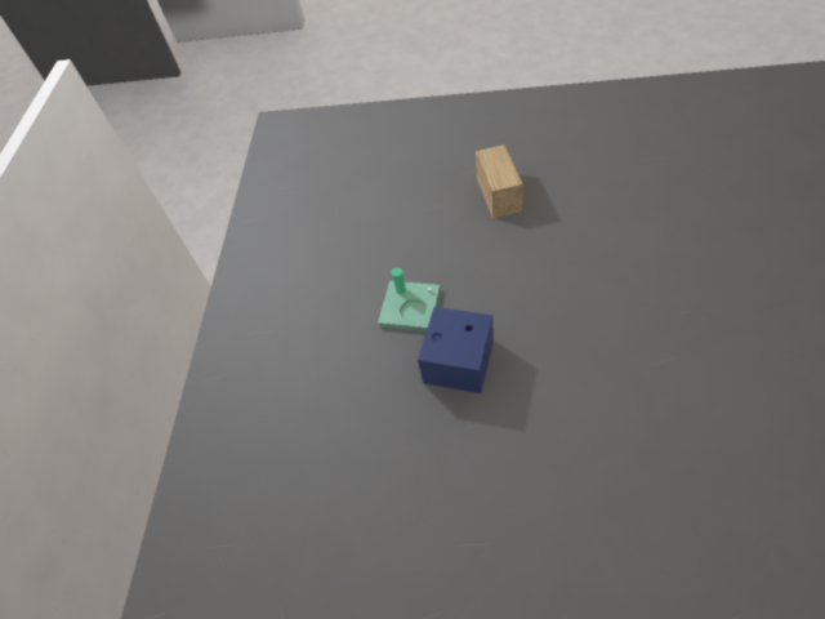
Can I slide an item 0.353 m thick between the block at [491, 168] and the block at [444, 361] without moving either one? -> No.
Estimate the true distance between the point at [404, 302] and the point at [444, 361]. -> ~0.123 m.
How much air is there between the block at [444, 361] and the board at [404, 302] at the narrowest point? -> ~0.007 m.
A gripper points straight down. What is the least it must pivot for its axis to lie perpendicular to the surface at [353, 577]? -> ~0 degrees.
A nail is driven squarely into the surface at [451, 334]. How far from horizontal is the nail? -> ~90 degrees.
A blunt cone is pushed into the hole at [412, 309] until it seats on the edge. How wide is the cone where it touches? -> ~0.030 m.
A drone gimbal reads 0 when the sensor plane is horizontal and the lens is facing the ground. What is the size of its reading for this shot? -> ~37 degrees.
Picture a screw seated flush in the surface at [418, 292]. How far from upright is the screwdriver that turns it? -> ~1 degree.
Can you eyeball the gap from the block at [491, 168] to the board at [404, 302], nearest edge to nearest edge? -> ~0.127 m.
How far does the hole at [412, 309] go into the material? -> ~0.005 m.
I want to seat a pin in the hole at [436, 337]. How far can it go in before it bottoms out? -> ~0.004 m.
